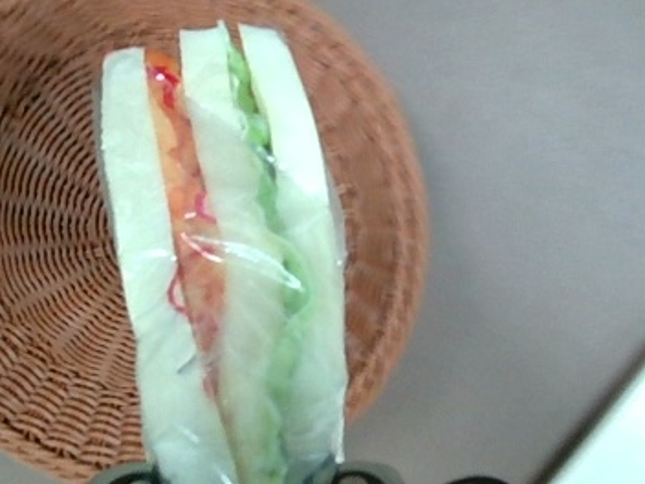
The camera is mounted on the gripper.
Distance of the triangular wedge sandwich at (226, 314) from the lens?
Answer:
139 mm
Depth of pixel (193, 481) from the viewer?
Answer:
128 mm
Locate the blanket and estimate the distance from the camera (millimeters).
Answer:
Not visible
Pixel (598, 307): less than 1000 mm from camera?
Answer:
Yes
